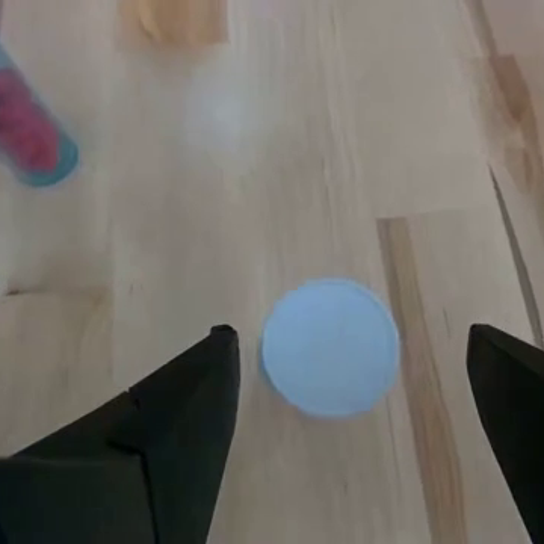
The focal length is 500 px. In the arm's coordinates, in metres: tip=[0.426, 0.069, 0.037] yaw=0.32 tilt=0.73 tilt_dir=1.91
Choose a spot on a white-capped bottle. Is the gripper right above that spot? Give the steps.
White-capped bottle: at (328, 346)
Spot straight below the gripper: (366, 351)
Offset right in the picture ≈ -0.009 m
Offset up in the picture ≈ -0.003 m
Picture right, in the arm's axes = (cos(yaw), sin(yaw)) = (cos(0.32), sin(0.32)) = (0.949, 0.315)
Picture up, in the arm's axes = (-sin(yaw), cos(yaw)) = (-0.315, 0.949)
Move = offset right × picture right + offset up × picture up = -0.009 × (0.949, 0.315) + (-0.003) × (-0.315, 0.949) = (-0.008, -0.006) m
Target = tip + move = (0.426, 0.069) + (-0.008, -0.006) = (0.418, 0.063) m
Distance to move = √((-0.008)² + (-0.006)²) = 0.010 m
Lined up (within 0.02 m)? 0.010 < 0.02, so yes
